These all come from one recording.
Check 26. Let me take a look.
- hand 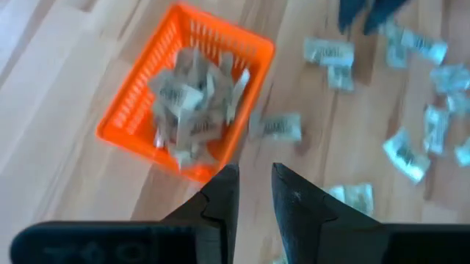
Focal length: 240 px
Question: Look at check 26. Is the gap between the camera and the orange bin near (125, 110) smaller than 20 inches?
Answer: yes

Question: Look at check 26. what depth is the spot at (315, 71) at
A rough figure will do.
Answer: 12 inches

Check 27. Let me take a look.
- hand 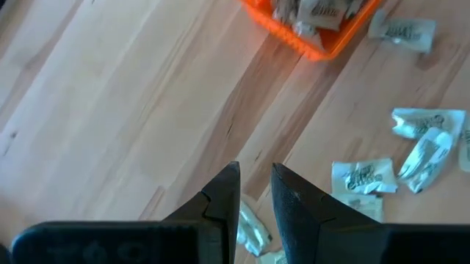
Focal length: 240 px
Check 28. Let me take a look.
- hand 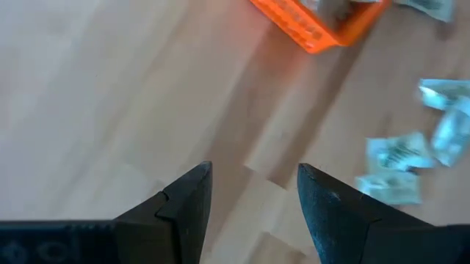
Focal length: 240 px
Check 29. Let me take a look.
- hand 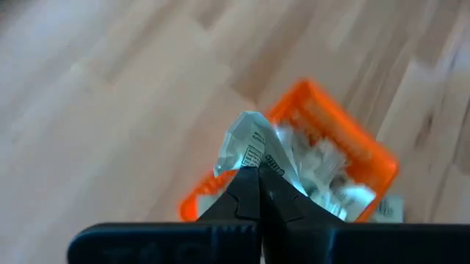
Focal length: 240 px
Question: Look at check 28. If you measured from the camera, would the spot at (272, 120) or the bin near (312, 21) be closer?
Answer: the bin near (312, 21)

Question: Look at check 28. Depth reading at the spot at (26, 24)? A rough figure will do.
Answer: 8 inches

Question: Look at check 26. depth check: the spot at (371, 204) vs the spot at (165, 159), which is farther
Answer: the spot at (371, 204)

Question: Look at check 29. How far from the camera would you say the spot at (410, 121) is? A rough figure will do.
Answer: 11 inches

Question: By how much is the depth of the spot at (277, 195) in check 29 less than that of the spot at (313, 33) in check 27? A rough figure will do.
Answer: 6 inches

